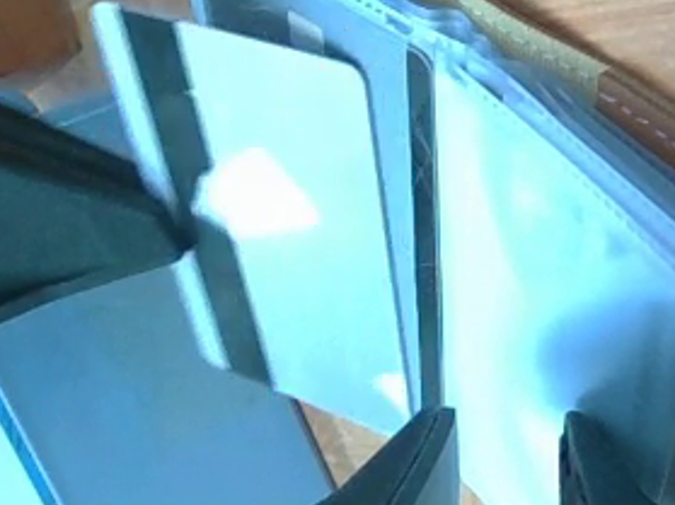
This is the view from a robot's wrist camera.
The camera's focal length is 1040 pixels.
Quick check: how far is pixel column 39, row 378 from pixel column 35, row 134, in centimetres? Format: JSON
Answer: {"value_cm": 10.7}
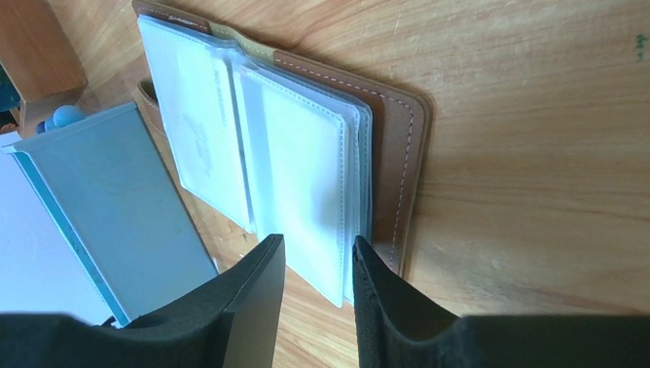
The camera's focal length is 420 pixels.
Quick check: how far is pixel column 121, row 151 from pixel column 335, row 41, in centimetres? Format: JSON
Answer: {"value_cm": 21.6}
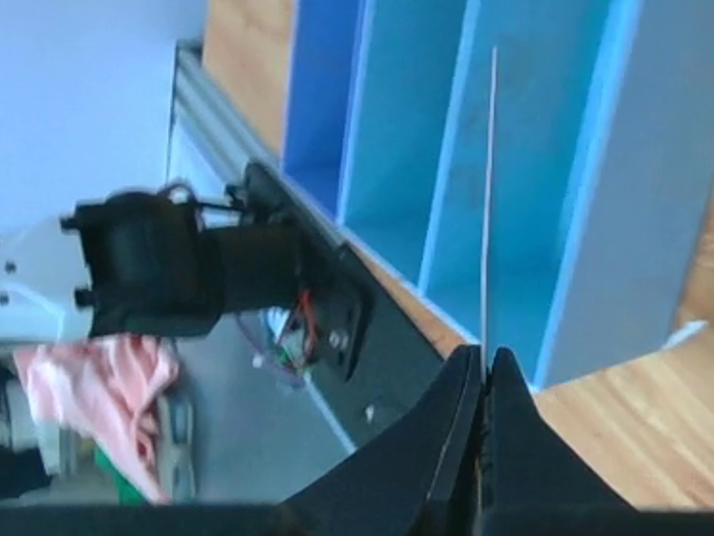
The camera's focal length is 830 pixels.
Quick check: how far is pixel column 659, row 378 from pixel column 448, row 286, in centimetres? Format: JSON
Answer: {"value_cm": 9.3}
